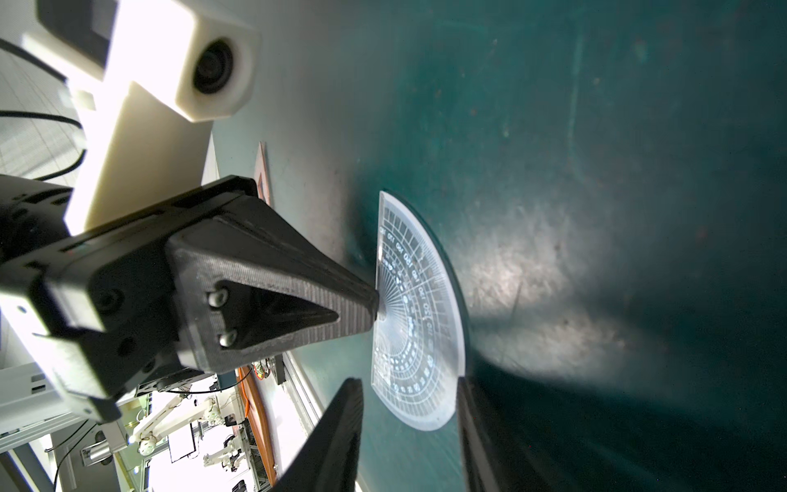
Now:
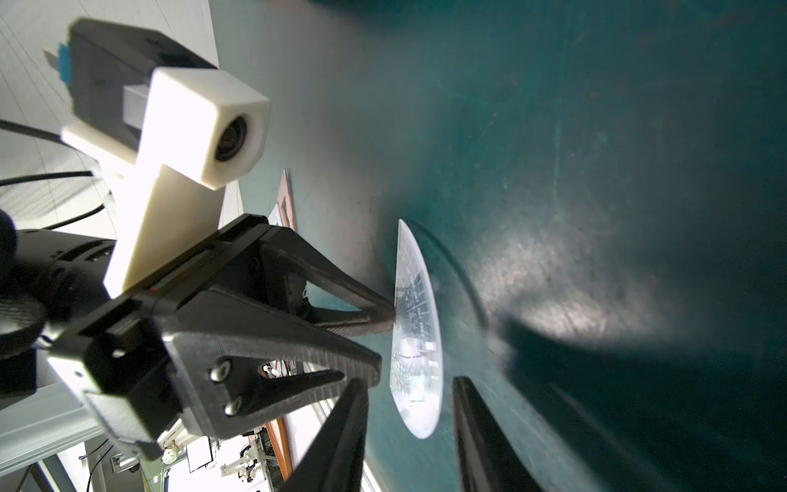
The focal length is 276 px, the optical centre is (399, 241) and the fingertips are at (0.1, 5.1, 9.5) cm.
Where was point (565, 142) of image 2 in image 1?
[588, 65]
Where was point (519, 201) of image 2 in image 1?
[524, 150]
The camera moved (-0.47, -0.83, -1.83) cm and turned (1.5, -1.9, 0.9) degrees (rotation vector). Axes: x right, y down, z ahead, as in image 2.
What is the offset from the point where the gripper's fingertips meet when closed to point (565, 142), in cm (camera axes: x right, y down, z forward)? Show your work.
In image 1: (588, 65)
Lens distortion: small
With the camera's turn undone = (588, 65) rotated by (-1.5, 1.9, -0.9) degrees = (596, 68)
Parallax in y = 68 − 142 = -74 px
Pixels from centre = 68 − 241 = -173 px
Depth = (focal length × move down − pixels from centre × move ahead) ÷ parallax = (276 × (-0.83) − (-173) × (-1.83)) ÷ (-74) = (-229.08 − 316.59) ÷ (-74) = -545.67 ÷ (-74) = 7.4 cm
Right of the camera ≈ 4.4 cm
Down from the camera ≈ -2.5 cm
From the fingertips = (right, down, depth) − fingertips = (4.4, -2.5, 7.4) − (0.1, 5.1, 9.5) = (4.3, -7.6, -2.1) cm
Is that point where the fingertips would close? no
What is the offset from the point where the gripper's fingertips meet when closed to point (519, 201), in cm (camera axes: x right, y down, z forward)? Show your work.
In image 1: (524, 150)
Lens distortion: small
With the camera's turn undone = (524, 150) rotated by (-1.5, 1.9, -0.9) degrees = (533, 155)
Parallax in y = 155 − 201 = -46 px
Pixels from centre = 155 − 241 = -86 px
Depth = (focal length × move down − pixels from centre × move ahead) ÷ parallax = (276 × (-0.83) − (-86) × (-1.83)) ÷ (-46) = (-229.08 − 157.38) ÷ (-46) = -386.46 ÷ (-46) = 8.4 cm
Right of the camera = (x − centre x) × depth ÷ focal length = (519 − 399) × 8.4 ÷ 276 = 3.7 cm
Down from the camera = (y − centre y) × depth ÷ focal length = (201 − 241) × 8.4 ÷ 276 = -1.2 cm
From the fingertips = (right, down, depth) − fingertips = (3.7, -1.2, 8.4) − (0.1, 5.1, 9.5) = (3.6, -6.3, -1.1) cm
Is that point where the fingertips would close? no
